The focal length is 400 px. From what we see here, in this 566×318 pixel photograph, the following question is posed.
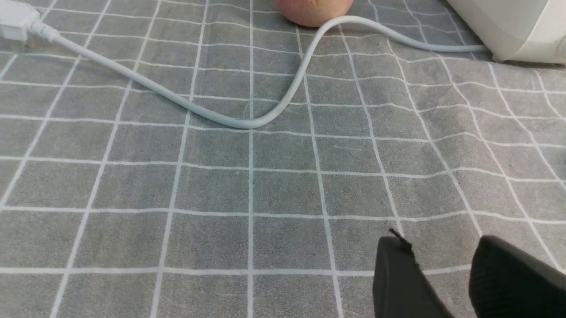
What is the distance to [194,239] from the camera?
0.232 metres

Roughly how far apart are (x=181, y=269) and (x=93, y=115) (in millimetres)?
142

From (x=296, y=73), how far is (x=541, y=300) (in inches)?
11.68

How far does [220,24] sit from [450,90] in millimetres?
234

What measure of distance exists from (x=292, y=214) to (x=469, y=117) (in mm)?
197

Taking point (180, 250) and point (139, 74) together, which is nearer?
point (180, 250)

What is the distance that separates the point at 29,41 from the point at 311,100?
0.797ft

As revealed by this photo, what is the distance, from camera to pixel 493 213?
27.5cm

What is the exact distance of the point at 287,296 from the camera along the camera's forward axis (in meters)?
0.216

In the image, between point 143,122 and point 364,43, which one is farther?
point 364,43

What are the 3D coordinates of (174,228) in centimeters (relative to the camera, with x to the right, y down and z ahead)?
(-6.5, 3.8, 23.5)

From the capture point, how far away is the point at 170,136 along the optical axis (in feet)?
0.936

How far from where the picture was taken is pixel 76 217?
23.1 cm

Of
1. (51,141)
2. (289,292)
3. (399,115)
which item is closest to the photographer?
(289,292)

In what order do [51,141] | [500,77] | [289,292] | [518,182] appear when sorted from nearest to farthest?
[289,292] < [51,141] < [518,182] < [500,77]

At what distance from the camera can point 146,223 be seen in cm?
23.5

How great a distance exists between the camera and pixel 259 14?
42.9 centimetres

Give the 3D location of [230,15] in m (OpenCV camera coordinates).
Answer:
(-0.058, -0.155, 0.419)

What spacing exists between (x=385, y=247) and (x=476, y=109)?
300 millimetres

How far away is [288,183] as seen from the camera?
27.1 centimetres

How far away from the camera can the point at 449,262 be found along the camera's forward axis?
0.244 metres

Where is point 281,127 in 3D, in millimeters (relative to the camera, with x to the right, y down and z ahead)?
(-3, -28, 309)

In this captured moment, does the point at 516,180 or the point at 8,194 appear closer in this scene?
the point at 8,194
